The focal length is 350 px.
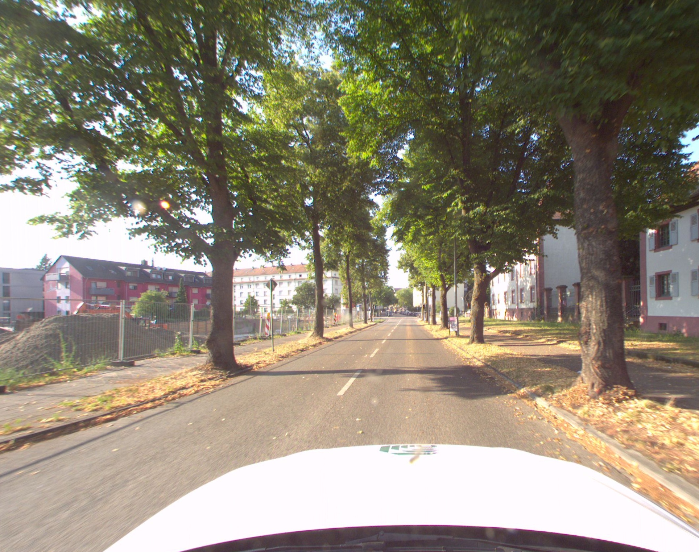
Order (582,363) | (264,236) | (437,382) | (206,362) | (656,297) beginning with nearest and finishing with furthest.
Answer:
1. (582,363)
2. (437,382)
3. (264,236)
4. (206,362)
5. (656,297)

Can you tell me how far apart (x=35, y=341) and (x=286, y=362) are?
644 inches

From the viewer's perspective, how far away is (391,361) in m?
11.4

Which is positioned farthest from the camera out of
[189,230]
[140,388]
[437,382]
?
[189,230]

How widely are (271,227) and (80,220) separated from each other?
5.98 metres

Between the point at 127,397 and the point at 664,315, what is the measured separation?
25.3 m

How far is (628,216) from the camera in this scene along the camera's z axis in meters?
10.9

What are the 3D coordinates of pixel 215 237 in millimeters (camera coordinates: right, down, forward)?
(-3574, -1002, 10582)

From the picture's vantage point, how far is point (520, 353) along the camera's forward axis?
36.7ft

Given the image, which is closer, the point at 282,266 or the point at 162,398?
the point at 162,398

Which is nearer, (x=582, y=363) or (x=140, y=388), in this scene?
(x=582, y=363)

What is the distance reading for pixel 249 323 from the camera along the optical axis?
67.5 ft

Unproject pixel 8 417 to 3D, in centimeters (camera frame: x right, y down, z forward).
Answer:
(-535, 228, 635)

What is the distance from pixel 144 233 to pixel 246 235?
2.49 metres

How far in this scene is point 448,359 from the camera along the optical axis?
11.4 m

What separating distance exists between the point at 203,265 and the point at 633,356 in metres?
12.2

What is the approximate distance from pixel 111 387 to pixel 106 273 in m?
85.3

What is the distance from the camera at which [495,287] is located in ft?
187

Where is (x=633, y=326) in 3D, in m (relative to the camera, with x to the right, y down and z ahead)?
(18.49, 3.12, 20.13)

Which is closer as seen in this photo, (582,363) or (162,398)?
(582,363)

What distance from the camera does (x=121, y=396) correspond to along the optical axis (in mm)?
7766

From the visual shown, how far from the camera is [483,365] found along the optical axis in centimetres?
936

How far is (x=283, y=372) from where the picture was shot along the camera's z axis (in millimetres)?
10420
